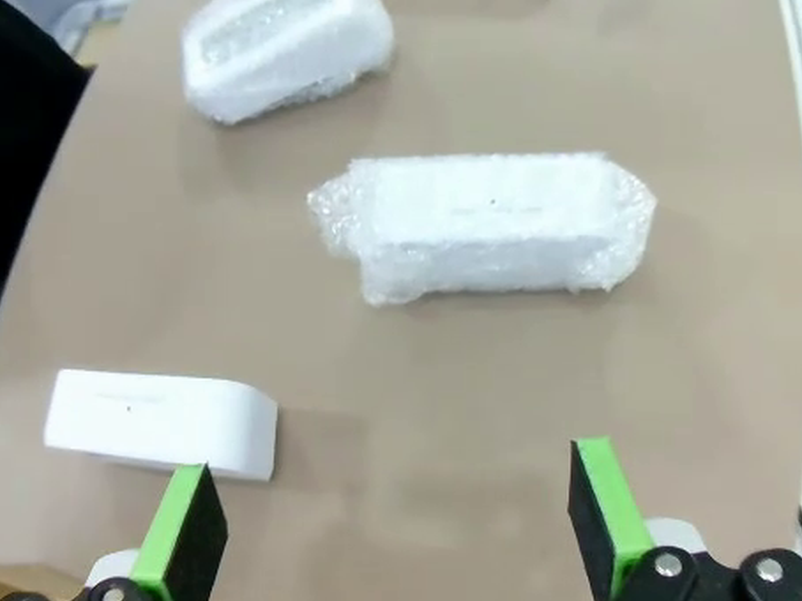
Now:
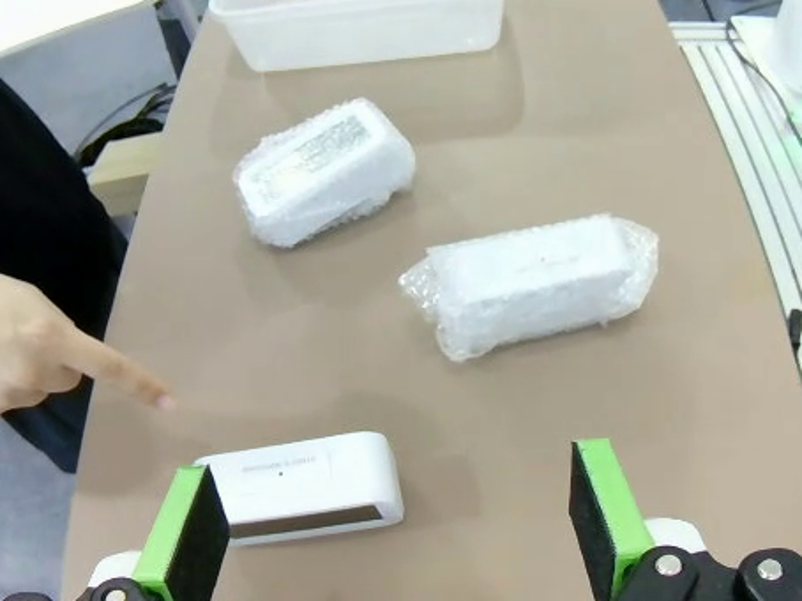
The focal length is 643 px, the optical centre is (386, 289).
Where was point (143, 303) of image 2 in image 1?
[79, 168]
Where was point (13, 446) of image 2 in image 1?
hidden
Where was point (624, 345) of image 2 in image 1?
[595, 324]
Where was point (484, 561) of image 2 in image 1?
[354, 547]
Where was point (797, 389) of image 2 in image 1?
[800, 437]
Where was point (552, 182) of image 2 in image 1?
[563, 91]
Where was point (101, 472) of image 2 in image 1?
[6, 350]
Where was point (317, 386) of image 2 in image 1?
[224, 296]
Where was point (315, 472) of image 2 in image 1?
[162, 416]
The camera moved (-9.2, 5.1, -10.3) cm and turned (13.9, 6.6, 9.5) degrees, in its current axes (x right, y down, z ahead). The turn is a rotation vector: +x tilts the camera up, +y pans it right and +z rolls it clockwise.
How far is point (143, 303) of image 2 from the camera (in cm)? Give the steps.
Same point in image 1: (79, 168)
Lens distortion: too large to triangulate
Estimated depth ~ 56.8 cm
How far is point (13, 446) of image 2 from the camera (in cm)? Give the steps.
Same point in image 1: hidden, so can't triangulate
Estimated depth ~ 155.3 cm
